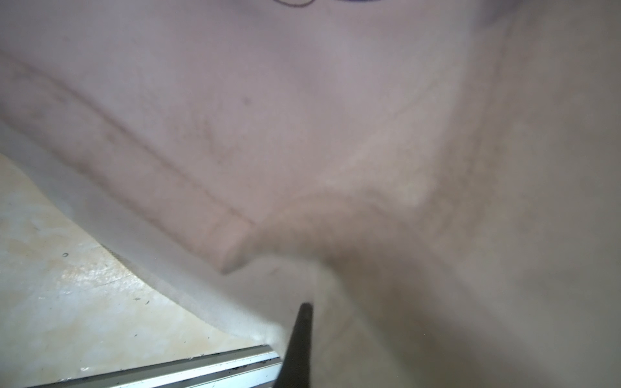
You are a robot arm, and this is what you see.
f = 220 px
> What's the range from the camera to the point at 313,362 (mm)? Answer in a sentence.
The point at 313,362 appears at a camera distance of 67 millimetres.
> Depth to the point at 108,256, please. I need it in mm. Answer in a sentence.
The point at 108,256 lies at roughly 178 millimetres from the camera.
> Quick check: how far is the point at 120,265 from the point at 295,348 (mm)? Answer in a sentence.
distance from the point at 120,265 to the point at 295,348 is roughly 195 millimetres
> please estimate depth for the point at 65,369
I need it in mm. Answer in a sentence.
The point at 65,369 is at a depth of 171 millimetres.
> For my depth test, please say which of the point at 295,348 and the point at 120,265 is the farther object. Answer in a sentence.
Between the point at 295,348 and the point at 120,265, the greater distance from the camera belongs to the point at 120,265.
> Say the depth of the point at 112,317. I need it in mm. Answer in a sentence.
Measured from the camera, the point at 112,317 is 184 millimetres away.
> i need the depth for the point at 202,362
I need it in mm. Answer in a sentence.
The range from the camera to the point at 202,362 is 236 millimetres.
